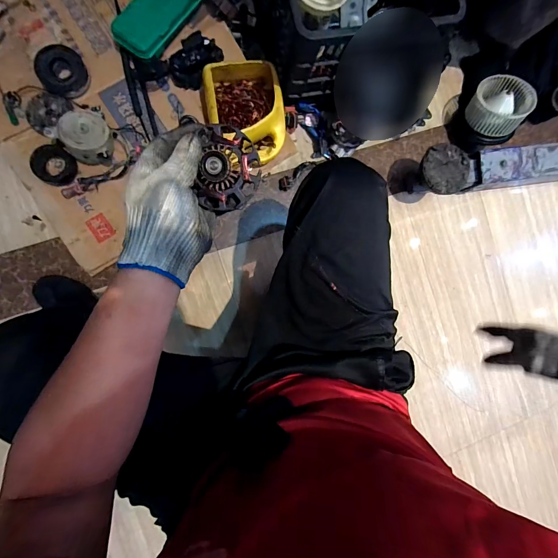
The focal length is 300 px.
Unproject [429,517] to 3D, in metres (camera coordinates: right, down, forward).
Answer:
(0.099, 0.157, 0.194)

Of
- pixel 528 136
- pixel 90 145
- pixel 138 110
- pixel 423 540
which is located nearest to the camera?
pixel 423 540

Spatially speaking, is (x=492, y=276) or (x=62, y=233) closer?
(x=62, y=233)

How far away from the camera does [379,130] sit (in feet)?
2.417

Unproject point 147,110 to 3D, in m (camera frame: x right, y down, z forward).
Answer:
(-0.336, -0.431, 0.769)

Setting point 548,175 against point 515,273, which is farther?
point 515,273

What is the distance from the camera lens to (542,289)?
94.6 cm

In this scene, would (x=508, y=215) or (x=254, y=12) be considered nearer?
(x=254, y=12)

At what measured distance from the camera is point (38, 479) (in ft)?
0.762

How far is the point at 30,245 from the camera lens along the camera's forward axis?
72.9cm

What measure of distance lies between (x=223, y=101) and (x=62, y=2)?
469mm

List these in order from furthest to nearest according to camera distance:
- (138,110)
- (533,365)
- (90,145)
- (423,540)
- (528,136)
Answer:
(528,136) > (138,110) > (90,145) > (533,365) > (423,540)

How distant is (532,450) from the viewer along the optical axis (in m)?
0.989

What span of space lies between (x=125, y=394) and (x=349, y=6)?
87.4 cm

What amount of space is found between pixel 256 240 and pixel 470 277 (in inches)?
26.26

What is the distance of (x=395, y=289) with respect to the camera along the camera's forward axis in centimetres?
87.8

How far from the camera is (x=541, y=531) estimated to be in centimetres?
18.3

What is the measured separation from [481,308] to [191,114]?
1.014 metres

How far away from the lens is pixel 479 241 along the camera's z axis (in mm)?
915

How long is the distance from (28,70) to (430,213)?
112.8 cm

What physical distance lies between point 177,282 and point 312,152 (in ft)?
2.277

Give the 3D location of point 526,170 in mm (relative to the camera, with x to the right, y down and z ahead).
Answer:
(666, -292, 798)

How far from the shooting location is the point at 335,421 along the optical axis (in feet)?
1.129
